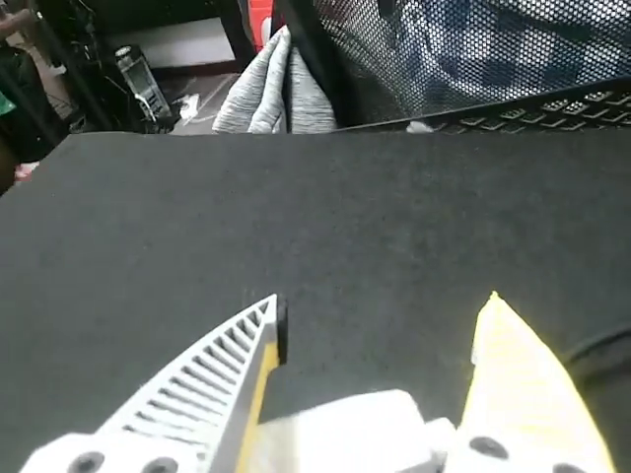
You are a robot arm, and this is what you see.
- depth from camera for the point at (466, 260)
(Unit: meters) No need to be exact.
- ~0.15 meters
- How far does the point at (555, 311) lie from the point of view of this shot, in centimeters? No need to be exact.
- ~13 centimeters
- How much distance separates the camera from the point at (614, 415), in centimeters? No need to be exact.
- ~11 centimeters
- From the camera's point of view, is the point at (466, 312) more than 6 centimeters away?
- yep
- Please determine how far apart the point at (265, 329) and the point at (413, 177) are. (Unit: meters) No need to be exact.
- ~0.10 meters
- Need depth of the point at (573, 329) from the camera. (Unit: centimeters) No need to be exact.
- ~12 centimeters
